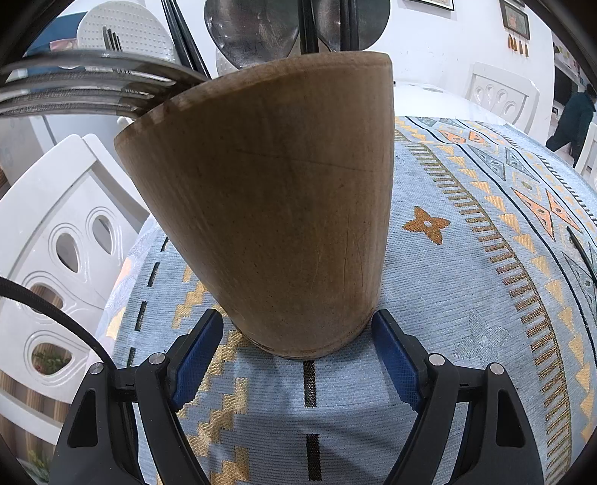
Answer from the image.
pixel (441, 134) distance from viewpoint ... 30.7cm
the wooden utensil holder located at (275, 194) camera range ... 4.7cm
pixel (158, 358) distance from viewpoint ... 6.7cm
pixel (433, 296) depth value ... 12.4cm
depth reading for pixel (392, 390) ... 9.2cm
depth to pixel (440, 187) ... 19.5cm
